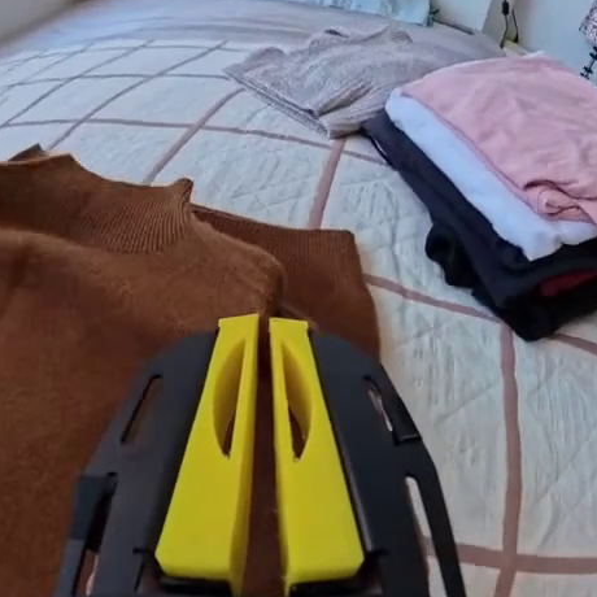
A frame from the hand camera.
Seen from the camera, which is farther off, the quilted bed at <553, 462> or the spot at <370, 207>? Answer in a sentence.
The more distant is the spot at <370, 207>.
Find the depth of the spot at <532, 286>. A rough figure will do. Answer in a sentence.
It's roughly 0.27 metres from the lens.
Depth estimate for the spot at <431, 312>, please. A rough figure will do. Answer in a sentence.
The camera is 0.31 metres from the spot at <431, 312>.
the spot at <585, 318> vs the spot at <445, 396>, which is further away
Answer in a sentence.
My answer is the spot at <585, 318>.
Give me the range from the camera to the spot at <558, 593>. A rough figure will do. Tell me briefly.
0.16 metres from the camera.
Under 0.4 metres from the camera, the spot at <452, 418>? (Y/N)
Y
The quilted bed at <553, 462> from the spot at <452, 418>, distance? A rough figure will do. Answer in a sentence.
They're about 0.10 metres apart.
